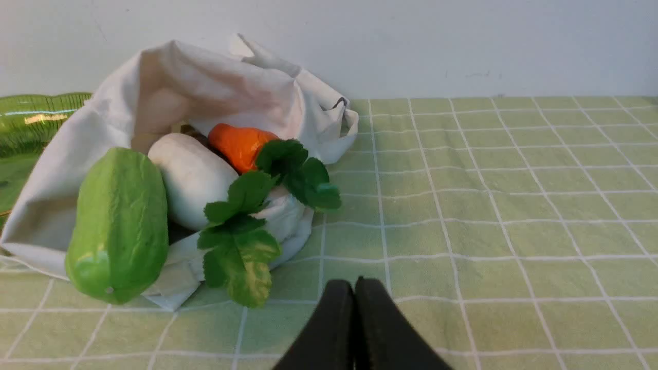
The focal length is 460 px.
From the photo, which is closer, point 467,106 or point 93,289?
point 93,289

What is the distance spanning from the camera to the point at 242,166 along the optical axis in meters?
0.336

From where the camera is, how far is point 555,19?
19.78 inches

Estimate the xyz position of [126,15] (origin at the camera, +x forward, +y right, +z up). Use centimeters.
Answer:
(50.6, -21.9, 18.9)

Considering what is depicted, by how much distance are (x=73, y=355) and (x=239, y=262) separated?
0.114 metres

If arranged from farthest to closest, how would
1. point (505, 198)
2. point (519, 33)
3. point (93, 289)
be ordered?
point (519, 33) → point (505, 198) → point (93, 289)

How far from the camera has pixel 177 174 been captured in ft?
0.966

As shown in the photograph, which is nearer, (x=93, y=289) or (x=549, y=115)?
(x=93, y=289)

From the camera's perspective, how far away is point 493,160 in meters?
0.444

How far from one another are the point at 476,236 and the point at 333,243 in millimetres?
109

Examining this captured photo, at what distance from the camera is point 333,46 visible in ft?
1.734

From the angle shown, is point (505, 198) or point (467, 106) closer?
point (505, 198)

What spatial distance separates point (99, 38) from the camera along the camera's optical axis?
0.524 meters

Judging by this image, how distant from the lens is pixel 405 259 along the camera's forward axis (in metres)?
0.335

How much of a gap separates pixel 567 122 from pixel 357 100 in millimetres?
232

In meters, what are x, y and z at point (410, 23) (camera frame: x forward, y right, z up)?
(0.509, 0.090, 0.182)

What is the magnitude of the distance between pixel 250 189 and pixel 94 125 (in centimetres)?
13.0

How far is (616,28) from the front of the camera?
0.508 metres

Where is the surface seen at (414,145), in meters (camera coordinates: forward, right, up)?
(0.466, 0.086, 0.045)

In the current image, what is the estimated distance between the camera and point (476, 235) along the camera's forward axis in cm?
35.7

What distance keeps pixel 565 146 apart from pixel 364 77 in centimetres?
23.0

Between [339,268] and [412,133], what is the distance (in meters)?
0.212

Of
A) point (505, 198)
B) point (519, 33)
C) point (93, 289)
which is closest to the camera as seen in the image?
point (93, 289)
